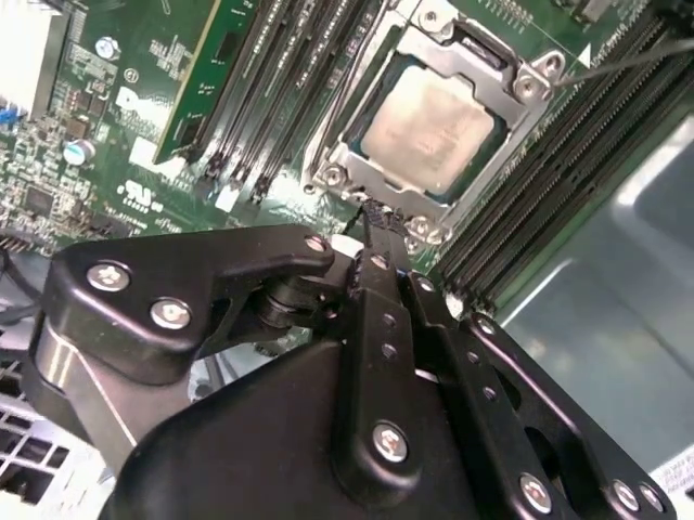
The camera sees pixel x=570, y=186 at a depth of nineteen centimetres.
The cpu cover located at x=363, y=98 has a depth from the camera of seventeen centimetres.
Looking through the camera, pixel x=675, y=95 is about seventeen centimetres away.
